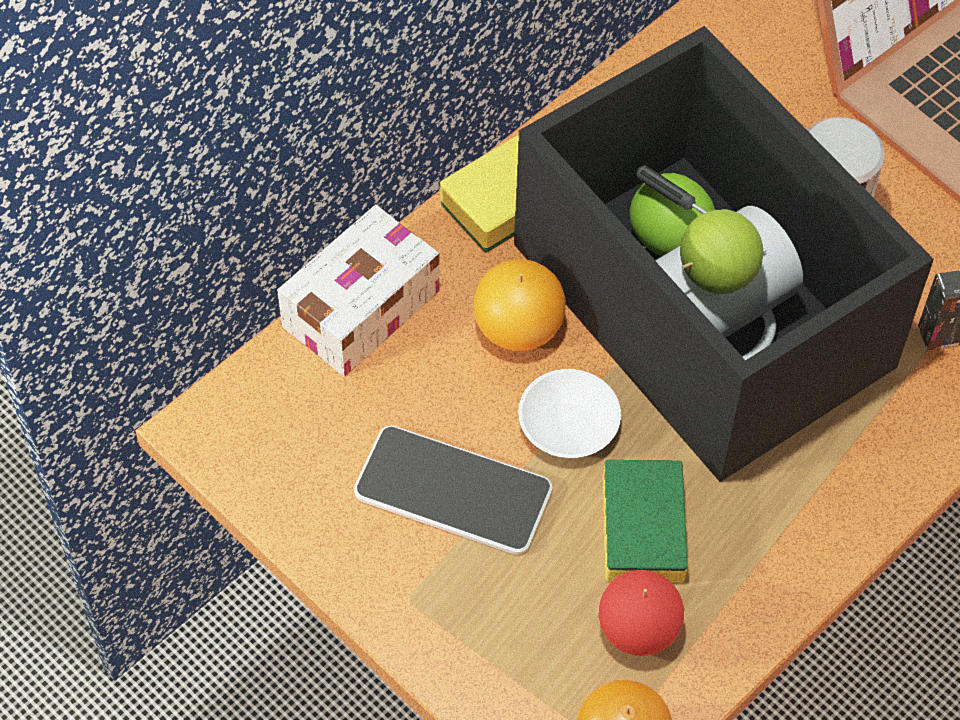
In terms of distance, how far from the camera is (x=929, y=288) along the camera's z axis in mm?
1944

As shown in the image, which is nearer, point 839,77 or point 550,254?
point 550,254

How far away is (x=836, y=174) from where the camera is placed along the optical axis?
1798mm

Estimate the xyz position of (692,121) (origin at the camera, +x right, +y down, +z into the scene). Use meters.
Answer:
(0.193, -0.217, 1.962)

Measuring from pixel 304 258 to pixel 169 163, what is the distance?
0.338m

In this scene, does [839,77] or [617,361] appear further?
[839,77]

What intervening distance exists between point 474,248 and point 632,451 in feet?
0.822

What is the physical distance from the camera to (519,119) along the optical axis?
248.6cm

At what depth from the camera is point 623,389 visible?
1.885 m

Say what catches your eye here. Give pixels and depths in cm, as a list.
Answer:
- phone (453, 489): 182.2 cm
- bowl (569, 413): 186.7 cm

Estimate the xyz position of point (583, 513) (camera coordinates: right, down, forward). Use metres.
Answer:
(0.087, 0.130, 1.820)

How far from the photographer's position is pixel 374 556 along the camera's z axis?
1.798m

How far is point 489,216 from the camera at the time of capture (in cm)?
193.7

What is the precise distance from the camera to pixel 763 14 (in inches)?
83.07

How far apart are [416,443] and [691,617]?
0.277m

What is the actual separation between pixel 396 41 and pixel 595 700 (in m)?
0.786

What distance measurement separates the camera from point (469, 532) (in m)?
1.801

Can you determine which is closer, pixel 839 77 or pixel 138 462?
pixel 839 77
